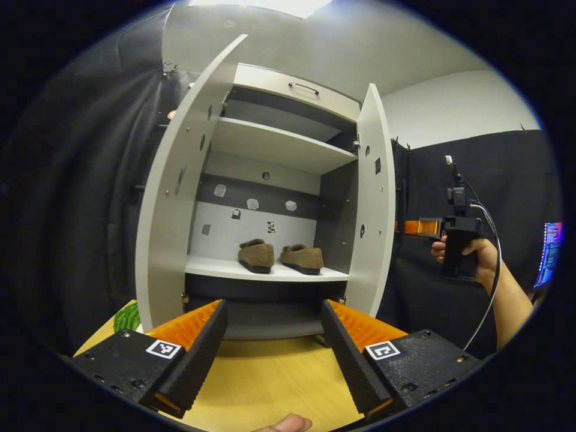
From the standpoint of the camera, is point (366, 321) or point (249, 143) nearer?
point (366, 321)

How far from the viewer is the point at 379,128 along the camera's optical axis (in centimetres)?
41.5

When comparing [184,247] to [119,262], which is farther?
[119,262]

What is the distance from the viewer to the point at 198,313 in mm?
108

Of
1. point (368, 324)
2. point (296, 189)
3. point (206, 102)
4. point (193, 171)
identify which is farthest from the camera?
point (296, 189)

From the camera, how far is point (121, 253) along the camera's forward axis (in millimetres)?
538

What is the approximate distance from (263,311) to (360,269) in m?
0.357

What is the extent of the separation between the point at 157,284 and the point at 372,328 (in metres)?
0.218

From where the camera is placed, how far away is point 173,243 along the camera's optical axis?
249 millimetres

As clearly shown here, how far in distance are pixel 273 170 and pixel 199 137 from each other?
47.6 cm

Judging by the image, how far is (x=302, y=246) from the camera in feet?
1.965

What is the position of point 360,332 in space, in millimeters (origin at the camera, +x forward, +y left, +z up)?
(90, -45, -79)

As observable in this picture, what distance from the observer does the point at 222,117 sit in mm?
459

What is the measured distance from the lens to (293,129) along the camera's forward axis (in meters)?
0.723

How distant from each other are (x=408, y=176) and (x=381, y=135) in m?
0.804

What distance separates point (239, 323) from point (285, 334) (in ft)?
0.448

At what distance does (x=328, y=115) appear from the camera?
1.923ft

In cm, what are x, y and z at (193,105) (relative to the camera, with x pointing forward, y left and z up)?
(17.9, 11.4, 15.8)

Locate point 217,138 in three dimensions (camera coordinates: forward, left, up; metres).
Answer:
(0.558, 0.229, 0.292)

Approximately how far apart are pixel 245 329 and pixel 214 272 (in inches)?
8.24

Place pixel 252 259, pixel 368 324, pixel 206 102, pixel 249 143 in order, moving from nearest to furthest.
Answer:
pixel 368 324
pixel 206 102
pixel 252 259
pixel 249 143

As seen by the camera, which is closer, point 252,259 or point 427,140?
point 252,259

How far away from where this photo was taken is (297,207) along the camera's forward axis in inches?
30.48
